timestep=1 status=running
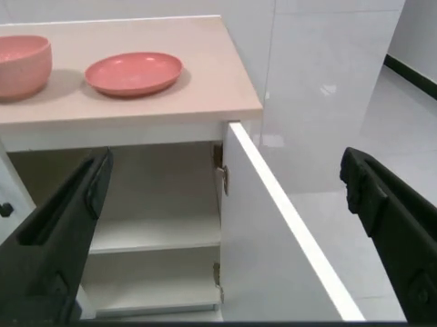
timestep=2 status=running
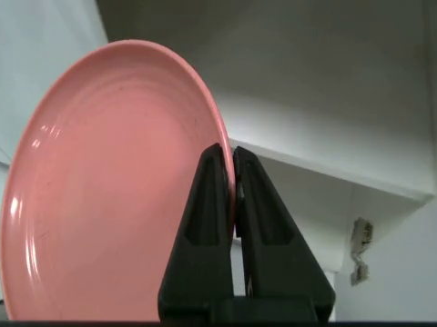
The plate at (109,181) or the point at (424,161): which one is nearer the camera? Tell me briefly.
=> The plate at (109,181) sits closer.
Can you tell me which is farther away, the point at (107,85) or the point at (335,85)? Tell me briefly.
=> I'd go with the point at (335,85).
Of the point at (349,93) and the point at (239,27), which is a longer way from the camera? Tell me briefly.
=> That would be the point at (239,27).
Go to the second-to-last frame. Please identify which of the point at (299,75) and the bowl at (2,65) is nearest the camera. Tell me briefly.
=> It looks like the bowl at (2,65) is nearer.
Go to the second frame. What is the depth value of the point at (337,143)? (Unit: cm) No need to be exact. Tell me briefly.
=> The depth is 34 cm.
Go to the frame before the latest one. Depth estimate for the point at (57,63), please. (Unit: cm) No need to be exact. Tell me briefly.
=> Approximately 58 cm.
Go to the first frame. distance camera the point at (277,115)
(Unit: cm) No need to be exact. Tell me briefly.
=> Its depth is about 113 cm.
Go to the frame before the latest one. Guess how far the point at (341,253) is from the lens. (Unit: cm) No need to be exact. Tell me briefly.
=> Its depth is about 111 cm.
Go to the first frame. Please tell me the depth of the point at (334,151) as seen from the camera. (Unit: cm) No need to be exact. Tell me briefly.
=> Close to 128 cm.
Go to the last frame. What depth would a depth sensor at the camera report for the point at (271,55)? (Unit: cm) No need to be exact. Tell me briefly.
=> That's 43 cm.
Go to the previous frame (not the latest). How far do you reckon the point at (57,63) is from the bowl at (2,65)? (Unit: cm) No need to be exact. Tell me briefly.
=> My estimate is 20 cm.
